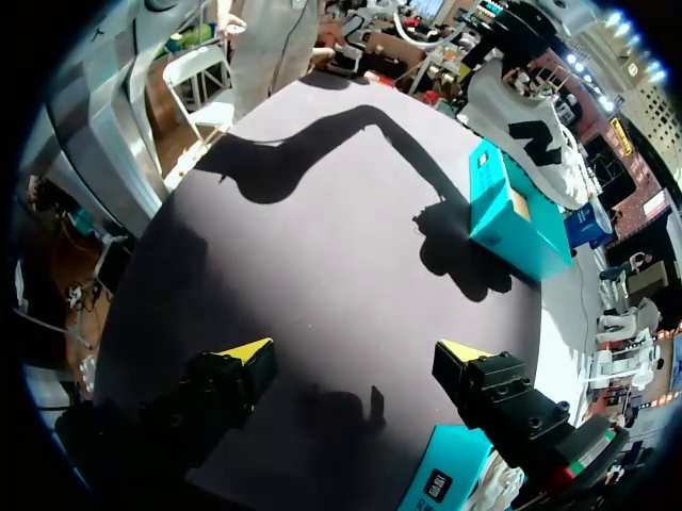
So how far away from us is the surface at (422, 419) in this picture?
Somewhere near 31.0 centimeters.
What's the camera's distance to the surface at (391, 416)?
30.2 centimeters from the camera.
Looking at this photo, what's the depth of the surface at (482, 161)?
53.0 centimeters or so.
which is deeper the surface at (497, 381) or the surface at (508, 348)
It would be the surface at (508, 348).
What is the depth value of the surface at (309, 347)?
Its depth is about 31.4 centimeters.
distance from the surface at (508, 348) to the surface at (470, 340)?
Close to 13.7 centimeters.
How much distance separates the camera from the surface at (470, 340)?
Somewhere near 38.9 centimeters.
